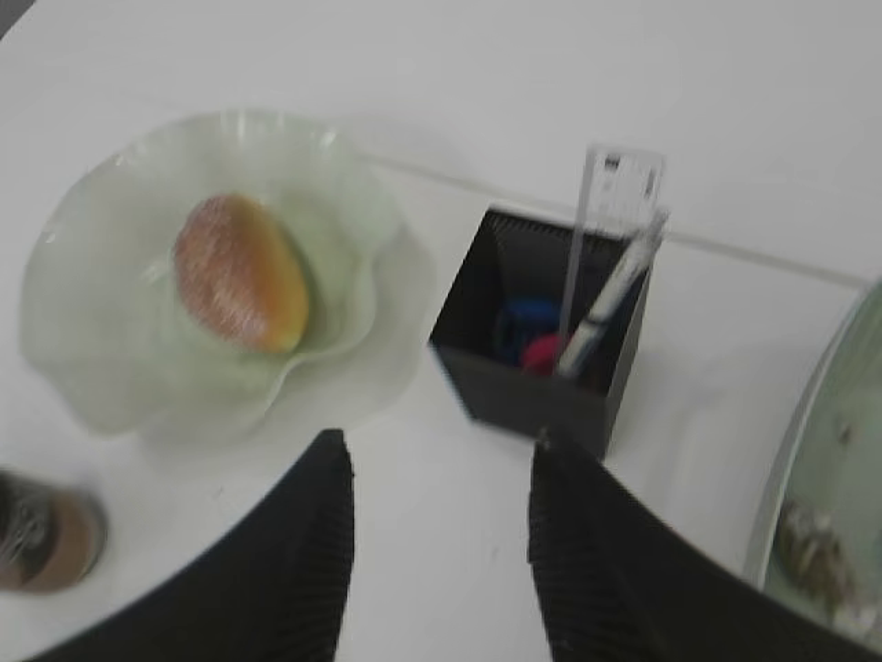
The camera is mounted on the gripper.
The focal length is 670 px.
How far ahead of the fingertips, along the gripper's axis, is the grey pen at (636, 261)? In cm, please.
=> Around 13.8 cm
Compared with the jaws, is the grey pen at (636, 261) on the left or the right?
=> Right
